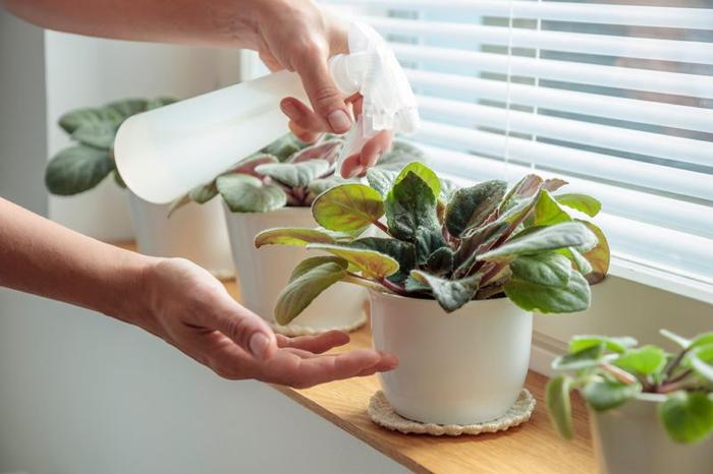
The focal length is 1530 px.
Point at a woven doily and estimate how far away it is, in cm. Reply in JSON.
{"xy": [450, 429], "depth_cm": 107.8}
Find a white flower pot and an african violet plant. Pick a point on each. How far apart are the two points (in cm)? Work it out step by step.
White flower pot: at (452, 356), depth ≈ 105.7 cm
African violet plant: at (447, 241), depth ≈ 108.4 cm
Gap in the image plane ≈ 7.9 cm
Depth gap = 108.4 - 105.7 = 2.7 cm
Straight-line distance = √(gap in the image plane² + depth gap²) = √(7.9² + 2.7²) = 8.3 cm
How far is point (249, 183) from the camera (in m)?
1.296
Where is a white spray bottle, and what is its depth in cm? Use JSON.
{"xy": [255, 121], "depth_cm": 128.9}
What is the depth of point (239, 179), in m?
1.301
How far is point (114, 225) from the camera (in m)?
1.699
